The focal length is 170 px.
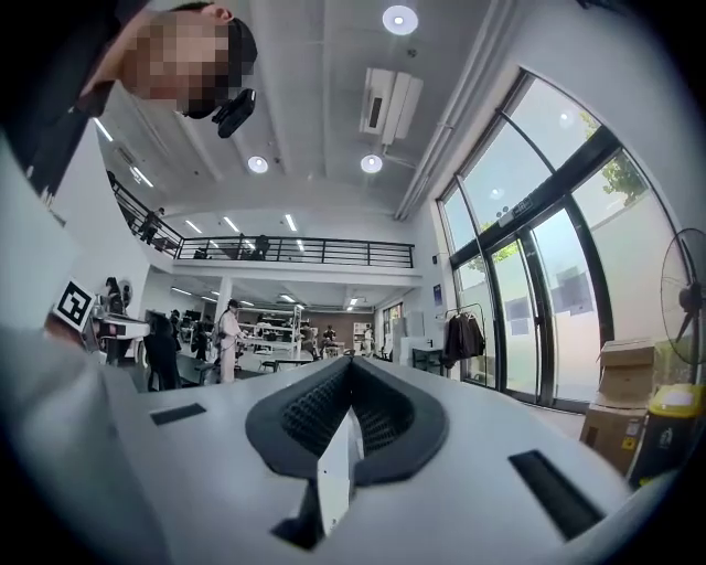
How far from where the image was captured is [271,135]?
3.675 m

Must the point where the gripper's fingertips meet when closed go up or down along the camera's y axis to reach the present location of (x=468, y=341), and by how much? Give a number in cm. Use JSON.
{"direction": "down", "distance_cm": 97.1}

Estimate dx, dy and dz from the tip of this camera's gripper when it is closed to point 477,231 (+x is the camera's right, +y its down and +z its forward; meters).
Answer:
(2.304, -0.910, 2.525)

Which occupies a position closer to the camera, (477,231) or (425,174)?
(477,231)

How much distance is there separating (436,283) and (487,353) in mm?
1802

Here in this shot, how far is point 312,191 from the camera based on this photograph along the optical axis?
5087 millimetres

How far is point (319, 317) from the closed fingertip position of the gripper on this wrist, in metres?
7.249

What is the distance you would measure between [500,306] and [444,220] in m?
2.454

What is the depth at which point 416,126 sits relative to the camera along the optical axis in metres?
3.033

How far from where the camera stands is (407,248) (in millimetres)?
4783

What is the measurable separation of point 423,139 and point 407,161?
2.409 ft

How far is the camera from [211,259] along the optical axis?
4036 millimetres

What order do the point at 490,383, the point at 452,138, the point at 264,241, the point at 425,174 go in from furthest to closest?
the point at 264,241
the point at 425,174
the point at 452,138
the point at 490,383

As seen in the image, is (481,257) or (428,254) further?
(428,254)

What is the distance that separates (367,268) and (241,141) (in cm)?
539.5

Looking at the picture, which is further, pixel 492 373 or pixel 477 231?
pixel 477 231

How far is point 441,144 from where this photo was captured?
8.629ft

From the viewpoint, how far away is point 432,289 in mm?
3708

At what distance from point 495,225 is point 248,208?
21.724 ft

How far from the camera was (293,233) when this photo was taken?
7122mm

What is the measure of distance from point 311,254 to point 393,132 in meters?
3.637

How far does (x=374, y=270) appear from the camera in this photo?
4279 mm

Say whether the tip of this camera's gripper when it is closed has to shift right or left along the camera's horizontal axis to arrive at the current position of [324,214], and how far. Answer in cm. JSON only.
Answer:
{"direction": "left", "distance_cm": 87.5}

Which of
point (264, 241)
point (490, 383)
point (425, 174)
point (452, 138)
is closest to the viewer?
point (490, 383)

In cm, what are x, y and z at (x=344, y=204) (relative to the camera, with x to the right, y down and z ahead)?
(-26.4, -227.0, 497.3)

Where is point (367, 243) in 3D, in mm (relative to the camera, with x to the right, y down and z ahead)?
(416, -967, 4669)

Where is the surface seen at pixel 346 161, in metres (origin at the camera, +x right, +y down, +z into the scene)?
(-0.189, -3.490, 4.457)
